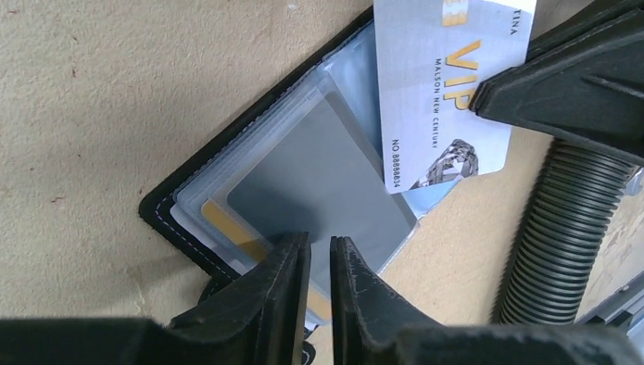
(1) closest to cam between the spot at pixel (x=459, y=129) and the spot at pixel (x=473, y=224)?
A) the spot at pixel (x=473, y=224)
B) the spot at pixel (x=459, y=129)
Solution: B)
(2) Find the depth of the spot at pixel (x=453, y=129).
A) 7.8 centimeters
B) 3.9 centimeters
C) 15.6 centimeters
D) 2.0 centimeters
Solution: C)
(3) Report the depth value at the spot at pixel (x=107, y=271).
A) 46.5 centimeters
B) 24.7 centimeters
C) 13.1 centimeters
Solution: C)
